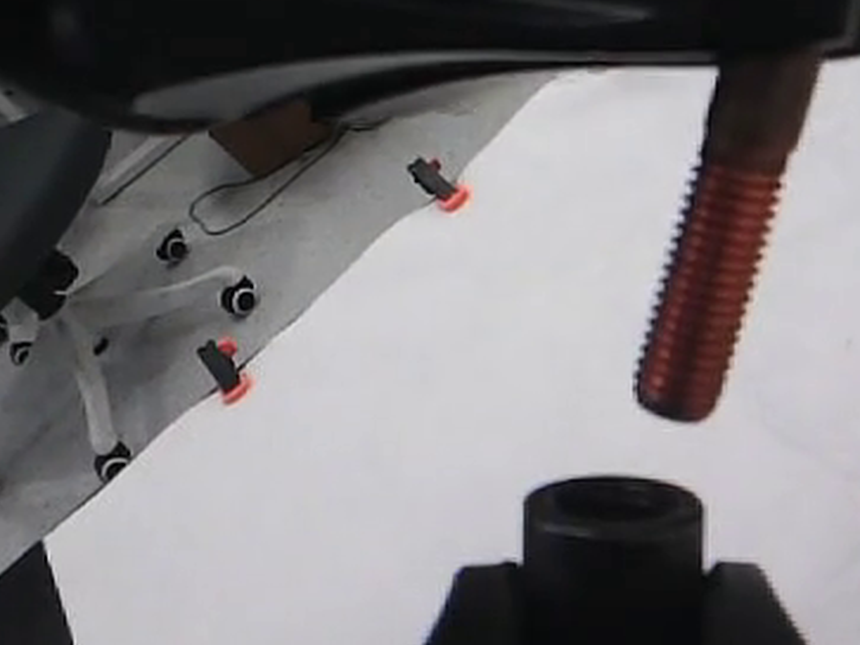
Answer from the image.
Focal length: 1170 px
Query: Give an estimate of the overall length of the bolt at (764, 93). Tell me briefly.
Result: 36 millimetres end to end.
